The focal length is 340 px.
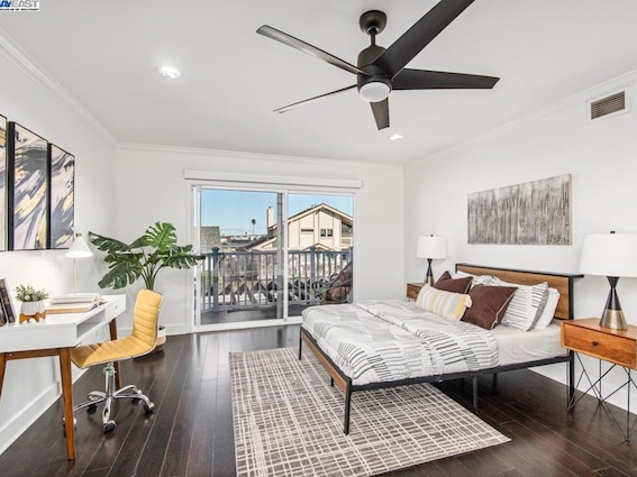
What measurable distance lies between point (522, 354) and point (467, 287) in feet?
3.04

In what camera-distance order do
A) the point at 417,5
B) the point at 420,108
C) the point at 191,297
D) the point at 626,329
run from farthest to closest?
the point at 191,297 → the point at 420,108 → the point at 626,329 → the point at 417,5

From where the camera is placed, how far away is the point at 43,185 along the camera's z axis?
9.07 feet

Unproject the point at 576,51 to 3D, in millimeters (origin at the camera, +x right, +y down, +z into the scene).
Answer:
(1792, -1300, 2275)

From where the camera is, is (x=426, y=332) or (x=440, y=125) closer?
(x=426, y=332)

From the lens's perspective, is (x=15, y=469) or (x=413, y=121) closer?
(x=15, y=469)

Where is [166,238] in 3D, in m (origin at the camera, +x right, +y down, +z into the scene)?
(-1.87, 0.00, 4.27)

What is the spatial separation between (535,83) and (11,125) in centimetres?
394

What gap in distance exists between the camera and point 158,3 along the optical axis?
1.91m

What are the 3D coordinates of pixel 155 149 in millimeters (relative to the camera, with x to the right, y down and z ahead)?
(-2249, -1230, 4780)

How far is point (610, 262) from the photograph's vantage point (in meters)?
2.31

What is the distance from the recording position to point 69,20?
2.08 meters

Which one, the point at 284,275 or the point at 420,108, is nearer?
the point at 420,108

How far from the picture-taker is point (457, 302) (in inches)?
126

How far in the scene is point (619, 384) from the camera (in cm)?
263

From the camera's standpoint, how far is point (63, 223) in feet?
10.3

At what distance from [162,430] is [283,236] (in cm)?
332

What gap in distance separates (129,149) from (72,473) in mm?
3900

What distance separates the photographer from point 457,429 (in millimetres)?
2329

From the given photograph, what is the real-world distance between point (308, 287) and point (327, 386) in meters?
2.69

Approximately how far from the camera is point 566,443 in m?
2.15

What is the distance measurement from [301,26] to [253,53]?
46cm

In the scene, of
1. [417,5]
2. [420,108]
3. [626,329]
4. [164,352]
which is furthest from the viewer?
[164,352]
